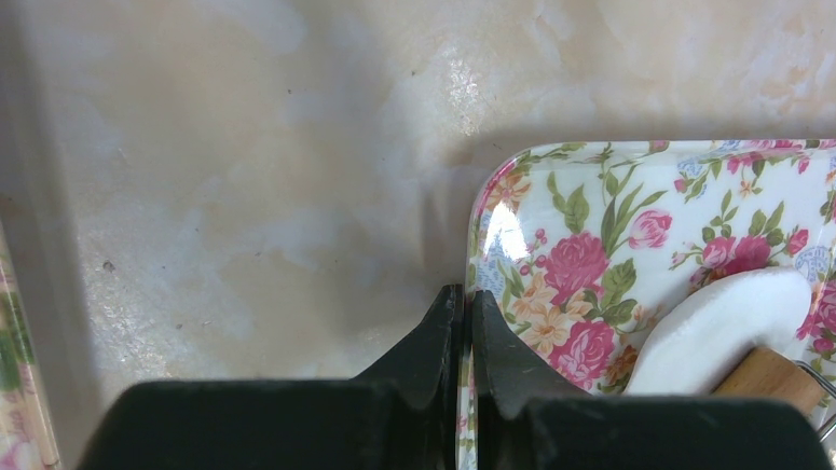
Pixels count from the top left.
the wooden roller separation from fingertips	6 in
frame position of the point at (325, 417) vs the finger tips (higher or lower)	lower
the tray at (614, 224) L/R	right
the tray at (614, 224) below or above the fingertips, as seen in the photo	above
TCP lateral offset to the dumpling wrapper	5 in to the right
